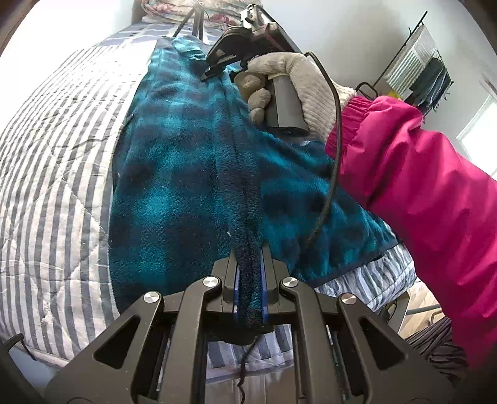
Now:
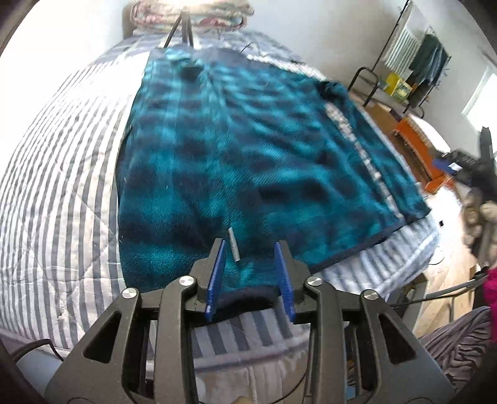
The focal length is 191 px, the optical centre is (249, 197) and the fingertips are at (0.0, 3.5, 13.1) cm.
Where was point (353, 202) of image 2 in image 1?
[353, 219]
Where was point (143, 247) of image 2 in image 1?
[134, 251]
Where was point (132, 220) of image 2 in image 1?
[125, 219]
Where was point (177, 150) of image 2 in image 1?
[181, 145]
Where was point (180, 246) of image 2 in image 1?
[172, 253]
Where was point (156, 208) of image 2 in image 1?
[150, 207]
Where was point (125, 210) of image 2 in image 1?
[118, 207]
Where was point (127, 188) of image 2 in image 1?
[122, 181]
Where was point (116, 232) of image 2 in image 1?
[108, 231]
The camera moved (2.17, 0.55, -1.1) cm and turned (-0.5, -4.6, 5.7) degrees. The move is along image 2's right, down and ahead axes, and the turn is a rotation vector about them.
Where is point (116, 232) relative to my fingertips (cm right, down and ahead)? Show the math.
Match in image 1: (108, 231)
Lens distortion: noticeable, but triangulation still works here
With the camera's turn undone = (108, 231) rotated by (0.5, 4.6, -5.7) degrees = (134, 240)
Shift in x = 134 − 116 = 18 px
Pixels from centre = 134 − 249 = -115 px
Depth = (focal length × move right − pixels from centre × move ahead) ÷ shift = (191 × 2.17 − (-115) × (-1.1)) ÷ 18 = (414.47 − 126.5) ÷ 18 = 287.97 ÷ 18 = 16.0 cm
Right of the camera ≈ -13.8 cm
Down from the camera ≈ 3.7 cm
Offset = (right, down, depth) − fingertips = (-13.8, 3.7, 16.0) − (0.0, 3.5, 13.1) = (-13.8, 0.2, 2.9) cm
Between the fingers? no
